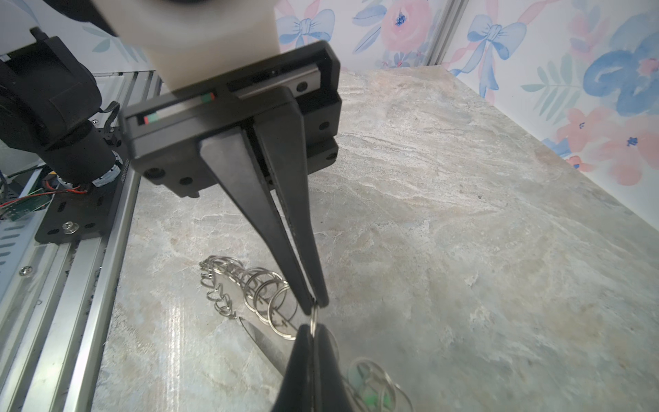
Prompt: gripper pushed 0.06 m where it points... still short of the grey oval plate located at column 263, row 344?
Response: yep

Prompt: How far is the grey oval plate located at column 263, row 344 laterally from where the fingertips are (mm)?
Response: 43 mm left to line up with the grey oval plate located at column 263, row 344.

